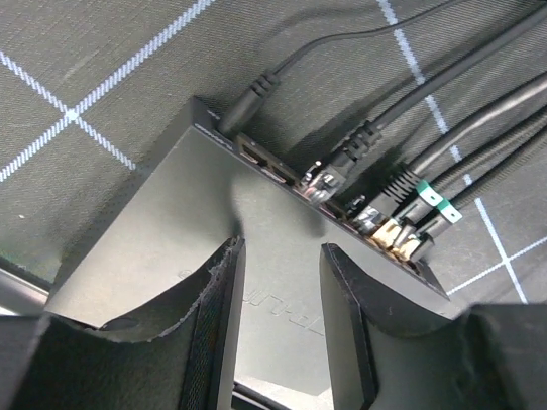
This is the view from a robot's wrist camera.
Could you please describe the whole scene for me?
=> A silver-grey electronic box lies on a dark grey mat marked with light grid lines, with several dark cables plugged into one of its edges. Two of the connectors have green bands. Two black gripper fingers reach in from the bottom of the view, over the box.
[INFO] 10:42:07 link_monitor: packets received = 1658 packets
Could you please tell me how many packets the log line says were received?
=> 1658 packets
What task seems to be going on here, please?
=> Plugging in or unplugging cables on an electronic box
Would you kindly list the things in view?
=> Silver-grey box, dark cables, plugs, gridded mat, black gripper fingers
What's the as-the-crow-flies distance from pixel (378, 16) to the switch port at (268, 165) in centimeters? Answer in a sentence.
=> Taking depth into account, pixel (378, 16) and the switch port at (268, 165) are 6.5 cm apart.
